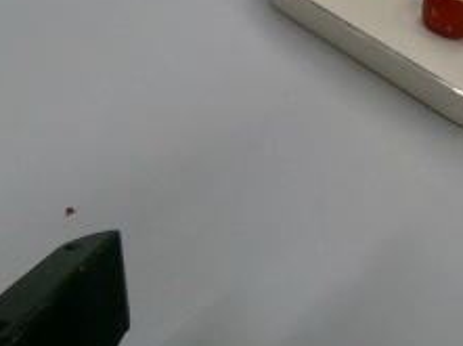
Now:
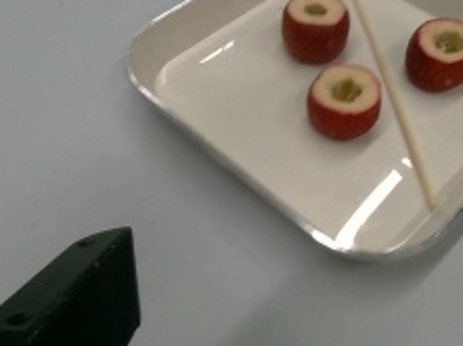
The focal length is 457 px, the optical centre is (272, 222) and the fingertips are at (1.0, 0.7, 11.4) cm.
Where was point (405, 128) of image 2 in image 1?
out of view
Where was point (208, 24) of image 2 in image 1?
out of view
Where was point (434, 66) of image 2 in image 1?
out of view
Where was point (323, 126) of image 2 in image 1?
[441, 22]
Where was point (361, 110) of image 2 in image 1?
out of view
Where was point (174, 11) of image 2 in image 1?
out of view
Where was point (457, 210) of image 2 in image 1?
out of view
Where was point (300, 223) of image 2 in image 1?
[437, 82]
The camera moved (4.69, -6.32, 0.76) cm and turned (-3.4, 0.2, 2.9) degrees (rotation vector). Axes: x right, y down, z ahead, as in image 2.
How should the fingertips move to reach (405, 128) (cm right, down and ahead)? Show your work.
Match in image 1: out of view, so can't triangulate
Estimated depth: about 19.1 cm
Right of the camera = (x - centre x) * depth / focal length = (405 - 272) * 19.1 / 457 = 5.6 cm
Down from the camera = (y - centre y) * depth / focal length = (128 - 222) * 19.1 / 457 = -3.9 cm
From the fingertips = (right, down, depth) - fingertips = (5.6, -3.9, 19.1) - (1.0, 0.7, 11.4) = (4.6, -4.6, 7.7) cm
Between the fingers? no
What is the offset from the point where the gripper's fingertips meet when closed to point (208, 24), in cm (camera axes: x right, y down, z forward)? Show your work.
Match in image 1: out of view, so can't triangulate
Estimated depth: about 21.6 cm
Right of the camera: about -3.1 cm
Down from the camera: about -9.5 cm
From the fingertips = (right, down, depth) - fingertips = (-3.1, -9.5, 21.6) - (1.0, 0.7, 11.4) = (-4.1, -10.2, 10.2) cm
Between the fingers? no
